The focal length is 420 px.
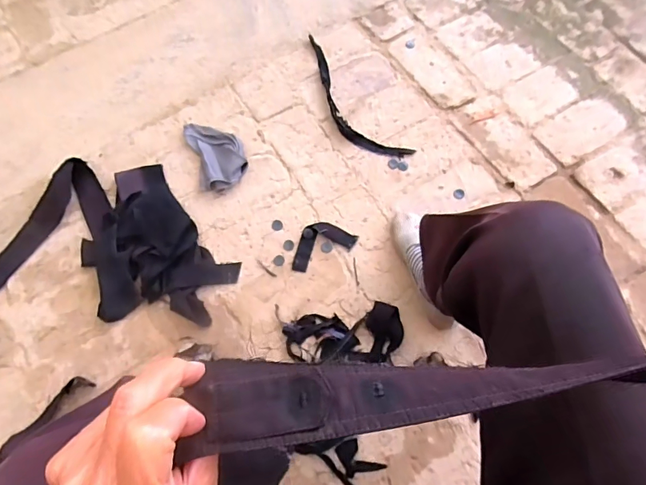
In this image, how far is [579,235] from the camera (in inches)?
13.07

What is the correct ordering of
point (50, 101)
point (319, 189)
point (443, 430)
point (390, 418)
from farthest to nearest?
point (50, 101)
point (319, 189)
point (443, 430)
point (390, 418)

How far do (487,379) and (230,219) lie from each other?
699mm

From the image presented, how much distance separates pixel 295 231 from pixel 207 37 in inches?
22.49

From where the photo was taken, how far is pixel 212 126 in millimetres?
944

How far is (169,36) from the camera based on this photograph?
105.7cm

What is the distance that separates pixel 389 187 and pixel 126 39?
0.769 m

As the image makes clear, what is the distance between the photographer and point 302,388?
0.723ft

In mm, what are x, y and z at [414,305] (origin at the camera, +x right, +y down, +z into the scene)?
(171, 118, 795)

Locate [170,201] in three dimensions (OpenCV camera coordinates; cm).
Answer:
(-30.9, -8.4, 86.1)

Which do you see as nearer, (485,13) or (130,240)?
(130,240)

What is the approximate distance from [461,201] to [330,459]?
0.541 metres

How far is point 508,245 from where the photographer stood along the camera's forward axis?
0.350 m

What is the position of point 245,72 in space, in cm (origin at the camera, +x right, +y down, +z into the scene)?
(-18.3, -40.2, 100.3)

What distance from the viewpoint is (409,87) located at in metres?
0.966

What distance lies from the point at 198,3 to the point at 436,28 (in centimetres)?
60.4

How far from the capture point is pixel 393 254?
2.718 ft

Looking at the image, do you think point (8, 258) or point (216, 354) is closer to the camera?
point (216, 354)

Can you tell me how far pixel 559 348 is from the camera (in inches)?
12.45

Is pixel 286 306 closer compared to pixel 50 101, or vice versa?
pixel 286 306

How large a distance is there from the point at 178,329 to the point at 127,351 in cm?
9.8

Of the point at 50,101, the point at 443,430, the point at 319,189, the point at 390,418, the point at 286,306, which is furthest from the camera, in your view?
the point at 50,101

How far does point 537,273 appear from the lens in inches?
12.77
